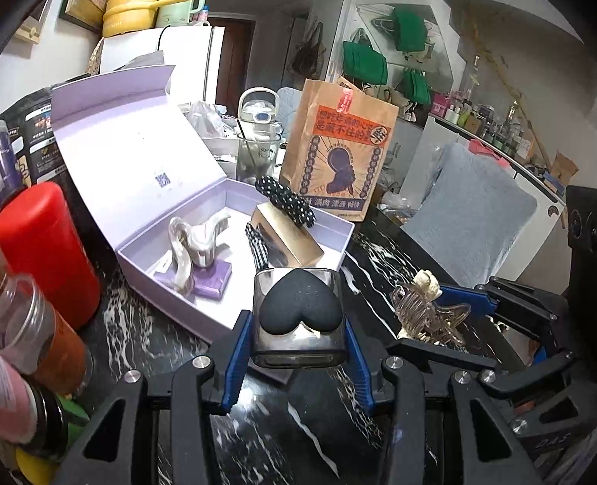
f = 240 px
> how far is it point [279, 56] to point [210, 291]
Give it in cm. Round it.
336 centimetres.
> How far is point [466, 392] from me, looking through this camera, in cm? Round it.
5 centimetres.
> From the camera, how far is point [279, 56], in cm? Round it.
246 centimetres.
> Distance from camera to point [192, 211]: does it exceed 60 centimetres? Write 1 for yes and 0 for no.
0
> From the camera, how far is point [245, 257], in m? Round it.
0.32 metres.
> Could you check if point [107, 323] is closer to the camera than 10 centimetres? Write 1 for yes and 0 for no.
0
